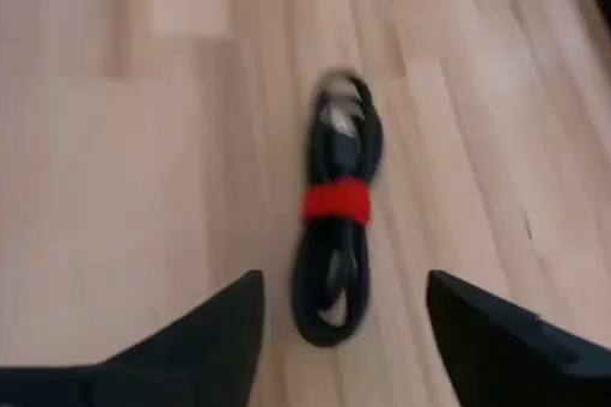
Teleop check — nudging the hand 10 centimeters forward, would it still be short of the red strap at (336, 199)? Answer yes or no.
no
